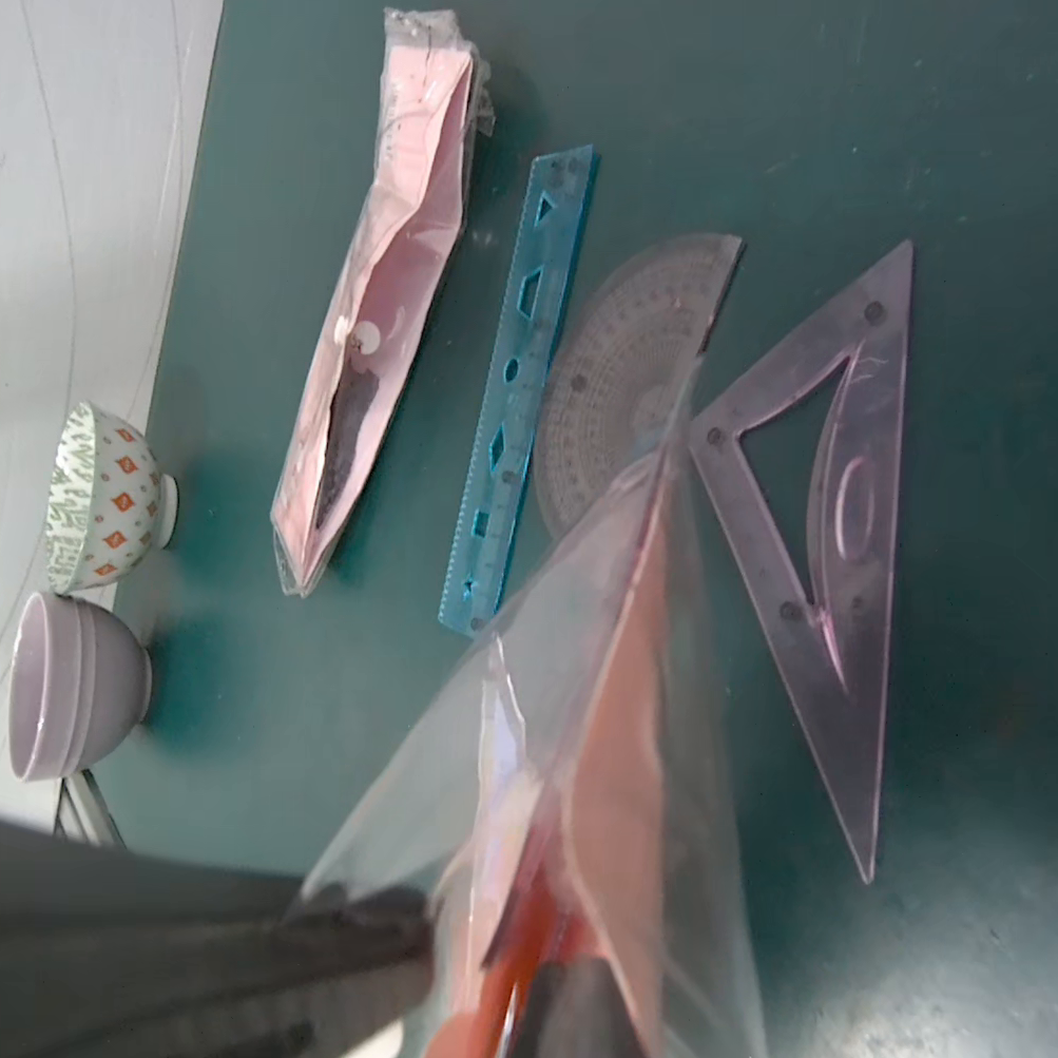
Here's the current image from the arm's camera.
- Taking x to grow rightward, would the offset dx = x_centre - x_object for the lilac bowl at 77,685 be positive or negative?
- positive
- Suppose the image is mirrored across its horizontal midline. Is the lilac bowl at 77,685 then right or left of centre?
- left
